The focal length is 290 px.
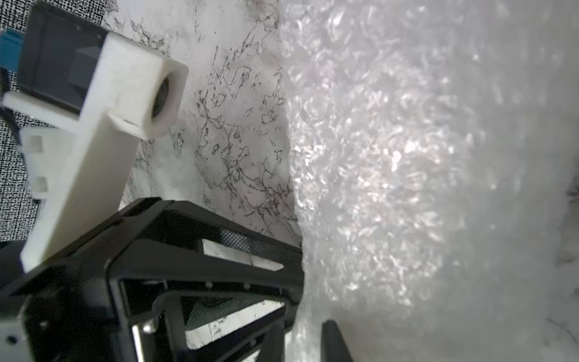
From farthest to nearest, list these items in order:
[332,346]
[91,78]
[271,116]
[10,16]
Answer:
[10,16] → [271,116] → [91,78] → [332,346]

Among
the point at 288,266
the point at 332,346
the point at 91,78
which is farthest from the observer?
the point at 288,266

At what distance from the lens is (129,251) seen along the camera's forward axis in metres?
0.12

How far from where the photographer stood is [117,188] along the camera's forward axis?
0.13m

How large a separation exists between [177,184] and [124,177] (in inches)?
4.58

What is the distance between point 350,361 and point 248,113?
162 mm

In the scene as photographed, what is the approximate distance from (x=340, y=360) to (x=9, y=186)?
24.51 inches

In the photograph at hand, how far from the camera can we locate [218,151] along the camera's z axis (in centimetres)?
22.1

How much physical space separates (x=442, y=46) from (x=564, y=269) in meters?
0.09

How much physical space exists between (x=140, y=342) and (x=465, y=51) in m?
0.14

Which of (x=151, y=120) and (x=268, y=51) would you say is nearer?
(x=151, y=120)

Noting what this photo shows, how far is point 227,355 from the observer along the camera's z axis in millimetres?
130

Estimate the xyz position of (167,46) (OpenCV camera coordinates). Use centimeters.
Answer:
(-11.3, -11.7, 27.2)

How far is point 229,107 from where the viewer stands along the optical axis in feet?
0.70

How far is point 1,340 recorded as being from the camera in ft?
0.29

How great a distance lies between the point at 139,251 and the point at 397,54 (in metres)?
0.11

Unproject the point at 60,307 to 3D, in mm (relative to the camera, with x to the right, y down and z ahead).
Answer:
(-76, 39, 100)

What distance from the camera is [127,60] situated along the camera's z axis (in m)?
0.10

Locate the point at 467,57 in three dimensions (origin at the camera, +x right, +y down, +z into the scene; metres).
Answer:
(0.044, -0.028, 0.069)

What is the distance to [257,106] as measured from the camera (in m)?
0.20

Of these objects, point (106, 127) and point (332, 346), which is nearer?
point (332, 346)

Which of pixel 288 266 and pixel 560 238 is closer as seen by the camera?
pixel 560 238

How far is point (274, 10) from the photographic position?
19.2 centimetres
